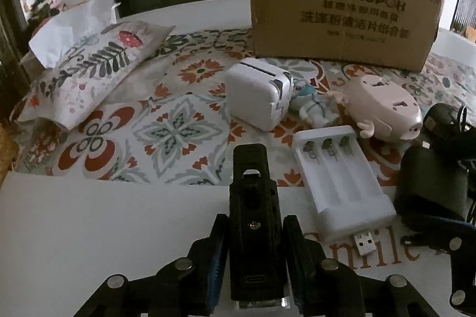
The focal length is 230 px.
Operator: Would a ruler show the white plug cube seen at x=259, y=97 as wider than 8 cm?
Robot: No.
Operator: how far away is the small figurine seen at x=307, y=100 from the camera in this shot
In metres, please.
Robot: 0.17 m.
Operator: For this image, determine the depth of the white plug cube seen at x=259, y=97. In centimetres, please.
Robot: 15 cm or so.
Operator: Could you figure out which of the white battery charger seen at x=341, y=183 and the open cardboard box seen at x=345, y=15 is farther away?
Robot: The more distant is the open cardboard box.
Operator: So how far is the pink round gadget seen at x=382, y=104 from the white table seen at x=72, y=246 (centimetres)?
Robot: 24 cm
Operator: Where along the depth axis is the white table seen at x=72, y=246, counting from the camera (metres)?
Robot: 0.12 m or so.
